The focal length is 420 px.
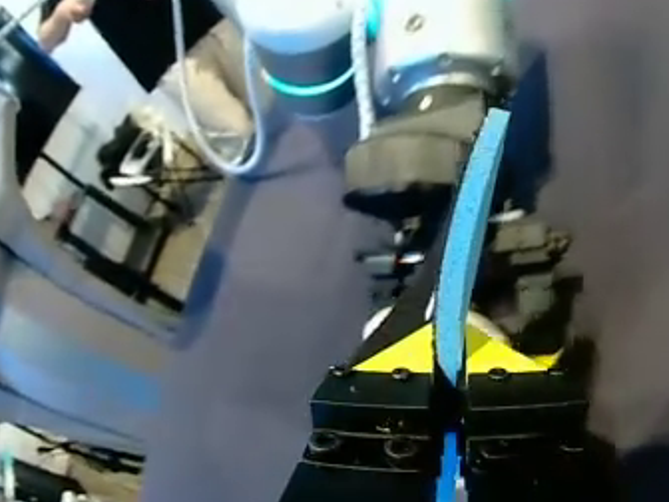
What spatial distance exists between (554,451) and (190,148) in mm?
2689

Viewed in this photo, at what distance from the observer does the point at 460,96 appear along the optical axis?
21.7cm

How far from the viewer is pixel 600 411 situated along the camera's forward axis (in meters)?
0.205

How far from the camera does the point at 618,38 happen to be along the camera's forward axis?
0.295 meters

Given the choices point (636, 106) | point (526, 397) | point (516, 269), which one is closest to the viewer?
point (526, 397)

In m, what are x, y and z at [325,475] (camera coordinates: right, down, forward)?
(-0.005, 0.044, 0.074)

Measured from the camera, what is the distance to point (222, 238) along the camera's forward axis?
544mm

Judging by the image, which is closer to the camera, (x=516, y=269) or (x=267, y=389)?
(x=516, y=269)

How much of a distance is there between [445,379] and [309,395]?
0.898 ft

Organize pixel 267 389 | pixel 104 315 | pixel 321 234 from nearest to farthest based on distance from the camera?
pixel 267 389, pixel 321 234, pixel 104 315

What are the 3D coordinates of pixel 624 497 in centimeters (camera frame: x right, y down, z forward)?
(15.0, 15.7, 17.3)

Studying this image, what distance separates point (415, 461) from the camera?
7.5 centimetres

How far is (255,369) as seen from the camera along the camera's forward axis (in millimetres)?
401

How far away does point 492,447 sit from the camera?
0.073m

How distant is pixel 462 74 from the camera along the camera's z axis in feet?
0.720

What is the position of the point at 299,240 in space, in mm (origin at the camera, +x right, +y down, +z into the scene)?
(-37, -11, 443)

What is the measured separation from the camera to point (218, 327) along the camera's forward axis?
467 mm

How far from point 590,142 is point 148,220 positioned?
2.838 m

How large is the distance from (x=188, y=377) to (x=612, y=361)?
432 mm

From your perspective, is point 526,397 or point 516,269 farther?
point 516,269

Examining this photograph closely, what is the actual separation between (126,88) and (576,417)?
2.822 meters

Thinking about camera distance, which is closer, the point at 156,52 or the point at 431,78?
the point at 431,78

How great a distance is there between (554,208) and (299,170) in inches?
12.23
